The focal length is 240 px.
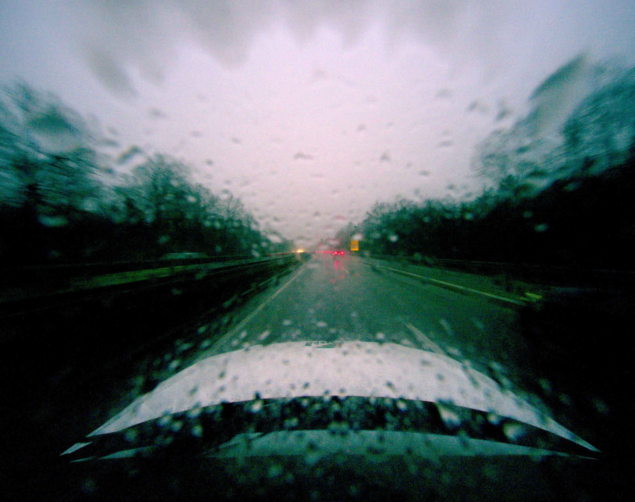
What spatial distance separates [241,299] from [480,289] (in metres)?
8.34

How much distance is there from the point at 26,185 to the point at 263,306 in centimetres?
3934

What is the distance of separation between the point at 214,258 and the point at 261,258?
7.13 m

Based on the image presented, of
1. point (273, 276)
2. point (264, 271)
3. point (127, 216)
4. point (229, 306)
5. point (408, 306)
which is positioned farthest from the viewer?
point (127, 216)

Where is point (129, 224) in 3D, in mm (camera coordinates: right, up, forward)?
(-32708, 4485, 42364)

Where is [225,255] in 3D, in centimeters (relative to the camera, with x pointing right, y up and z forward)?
(-349, -17, 911)

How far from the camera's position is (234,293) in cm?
813

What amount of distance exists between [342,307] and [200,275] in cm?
460

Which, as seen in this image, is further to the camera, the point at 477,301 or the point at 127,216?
the point at 127,216

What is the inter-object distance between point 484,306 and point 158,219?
53.0m

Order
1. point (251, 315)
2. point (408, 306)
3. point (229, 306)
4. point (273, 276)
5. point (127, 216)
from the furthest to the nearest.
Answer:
point (127, 216)
point (273, 276)
point (229, 306)
point (408, 306)
point (251, 315)

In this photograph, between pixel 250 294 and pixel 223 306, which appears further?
pixel 250 294

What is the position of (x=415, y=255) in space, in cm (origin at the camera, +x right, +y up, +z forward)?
(1048, -51, 2570)

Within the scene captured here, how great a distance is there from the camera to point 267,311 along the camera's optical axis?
6.26m

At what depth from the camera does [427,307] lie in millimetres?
6292

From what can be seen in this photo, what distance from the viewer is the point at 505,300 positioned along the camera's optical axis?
23.6ft

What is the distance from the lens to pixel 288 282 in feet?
39.4

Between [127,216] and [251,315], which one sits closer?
[251,315]

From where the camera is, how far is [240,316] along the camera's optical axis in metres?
5.81

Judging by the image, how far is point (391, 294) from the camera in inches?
324

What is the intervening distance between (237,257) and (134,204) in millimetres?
42783

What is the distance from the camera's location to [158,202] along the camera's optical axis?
150 feet

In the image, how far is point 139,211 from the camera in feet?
140
